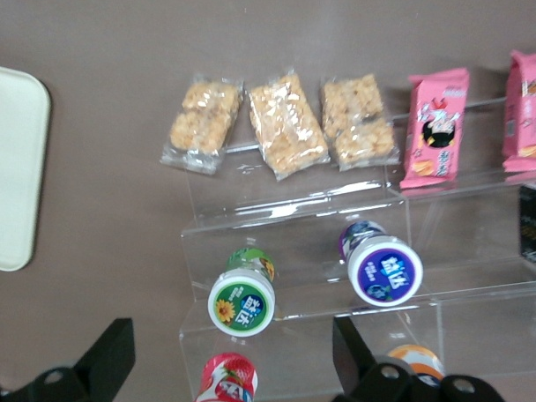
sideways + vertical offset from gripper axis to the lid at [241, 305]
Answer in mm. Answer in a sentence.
In the end effector's frame, pointing the fingers straight at the lid at [241, 305] calls for a shift of 5 millimetres left and 45 millimetres down.
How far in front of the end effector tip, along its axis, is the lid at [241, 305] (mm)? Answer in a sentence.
The lid at [241, 305] lies ahead of the gripper tips, along the gripper axis, by 119 millimetres.
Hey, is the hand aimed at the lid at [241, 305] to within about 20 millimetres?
No.
